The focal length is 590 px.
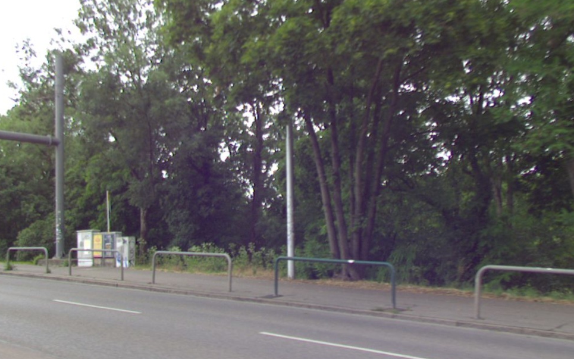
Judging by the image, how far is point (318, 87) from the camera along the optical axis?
42.7 feet

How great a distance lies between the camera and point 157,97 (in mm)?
23658

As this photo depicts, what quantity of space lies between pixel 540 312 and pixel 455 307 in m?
1.46

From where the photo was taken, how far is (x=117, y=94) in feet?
83.2

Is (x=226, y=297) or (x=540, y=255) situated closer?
(x=226, y=297)

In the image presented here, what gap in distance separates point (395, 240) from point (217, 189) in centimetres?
1099

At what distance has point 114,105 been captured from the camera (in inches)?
918

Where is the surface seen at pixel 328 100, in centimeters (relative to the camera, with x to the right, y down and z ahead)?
(102, -197, 1546)

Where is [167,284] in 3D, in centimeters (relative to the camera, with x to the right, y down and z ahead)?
(-339, 288, 1649)

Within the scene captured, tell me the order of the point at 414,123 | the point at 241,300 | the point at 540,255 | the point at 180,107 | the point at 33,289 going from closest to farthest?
the point at 241,300
the point at 33,289
the point at 414,123
the point at 180,107
the point at 540,255

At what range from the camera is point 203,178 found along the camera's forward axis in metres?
36.5

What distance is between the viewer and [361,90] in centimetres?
1853

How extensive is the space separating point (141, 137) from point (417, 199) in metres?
11.3

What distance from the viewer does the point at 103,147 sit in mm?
32089

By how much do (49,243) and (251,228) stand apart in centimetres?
1401

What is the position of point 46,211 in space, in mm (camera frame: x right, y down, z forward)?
(-17477, 2237, 41793)

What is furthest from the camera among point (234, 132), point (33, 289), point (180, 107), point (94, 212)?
point (94, 212)

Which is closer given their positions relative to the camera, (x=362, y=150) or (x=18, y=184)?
(x=362, y=150)

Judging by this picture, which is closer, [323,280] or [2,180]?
[323,280]

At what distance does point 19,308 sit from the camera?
11.5 meters

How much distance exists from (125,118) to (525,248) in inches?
739

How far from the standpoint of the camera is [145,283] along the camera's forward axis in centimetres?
1680

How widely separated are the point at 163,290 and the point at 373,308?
6172 mm
